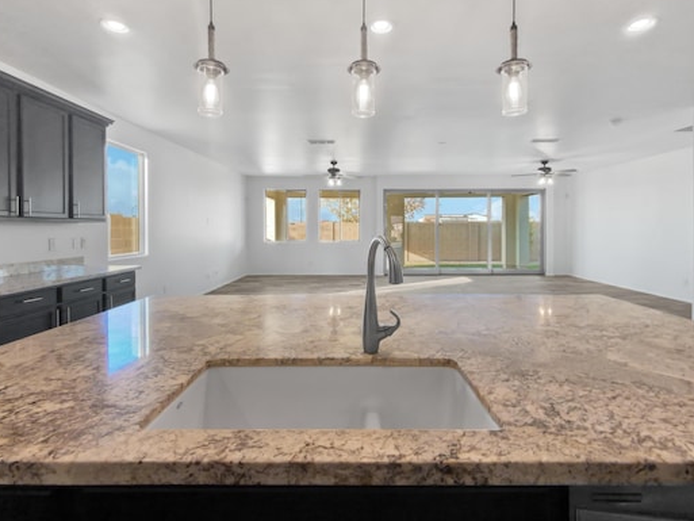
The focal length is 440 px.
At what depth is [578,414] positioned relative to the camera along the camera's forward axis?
735 millimetres

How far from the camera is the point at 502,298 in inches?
81.8

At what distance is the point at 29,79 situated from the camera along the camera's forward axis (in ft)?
13.0

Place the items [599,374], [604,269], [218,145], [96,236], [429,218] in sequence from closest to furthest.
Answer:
[599,374] → [96,236] → [218,145] → [604,269] → [429,218]

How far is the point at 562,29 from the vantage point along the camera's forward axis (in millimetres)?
2964

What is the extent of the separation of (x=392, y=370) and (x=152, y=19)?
2864mm

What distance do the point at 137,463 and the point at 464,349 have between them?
83 centimetres

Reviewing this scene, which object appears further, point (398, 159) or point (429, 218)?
point (429, 218)

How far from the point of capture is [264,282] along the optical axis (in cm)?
987

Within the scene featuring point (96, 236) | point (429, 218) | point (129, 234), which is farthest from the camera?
point (429, 218)

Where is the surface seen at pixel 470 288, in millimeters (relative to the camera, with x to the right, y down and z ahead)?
(2298, 531, 8269)

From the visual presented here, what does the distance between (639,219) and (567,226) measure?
267 cm

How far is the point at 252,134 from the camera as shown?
6.22 m

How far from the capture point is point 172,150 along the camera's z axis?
22.5 ft

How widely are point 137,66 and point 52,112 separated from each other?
0.80 meters

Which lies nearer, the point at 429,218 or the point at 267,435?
the point at 267,435

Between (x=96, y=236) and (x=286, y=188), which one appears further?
(x=286, y=188)

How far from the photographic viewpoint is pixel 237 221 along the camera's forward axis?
10.3 metres

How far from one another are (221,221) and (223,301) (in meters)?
7.47

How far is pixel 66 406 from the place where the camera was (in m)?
0.79

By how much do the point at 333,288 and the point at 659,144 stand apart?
591 centimetres

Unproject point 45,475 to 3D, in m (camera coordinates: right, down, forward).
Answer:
(-0.40, 0.28, 0.59)

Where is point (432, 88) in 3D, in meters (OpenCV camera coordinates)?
(0.81, -1.63, 4.23)
